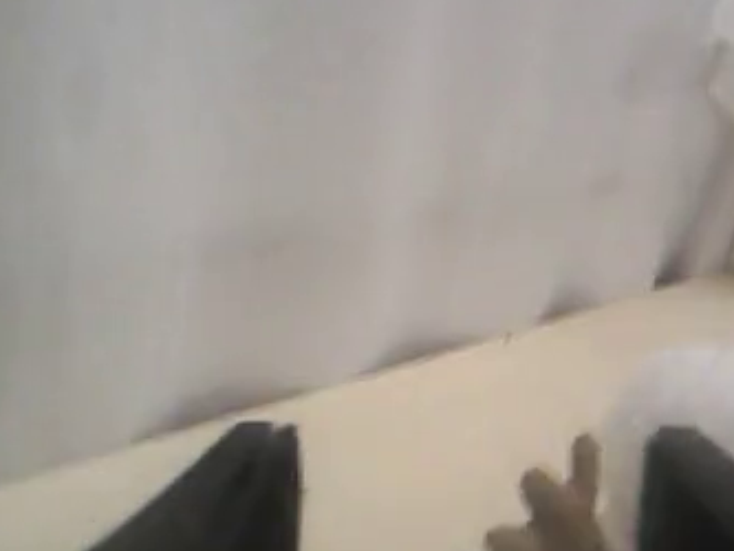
- Range to the spot at pixel (574, 289)?
(a) 50.8 centimetres
(b) 304.9 centimetres
(c) 92.3 centimetres
(d) 167.7 centimetres
- c
- Give the depth of the spot at pixel (276, 404) relative to the camera.
(a) 15.4 centimetres
(b) 7.2 centimetres
(c) 33.0 centimetres
(d) 70.6 centimetres
- d
- distance the spot at pixel (695, 250) and the spot at pixel (47, 508)
(a) 106.7 centimetres
(b) 69.3 centimetres
(c) 45.0 centimetres
- b
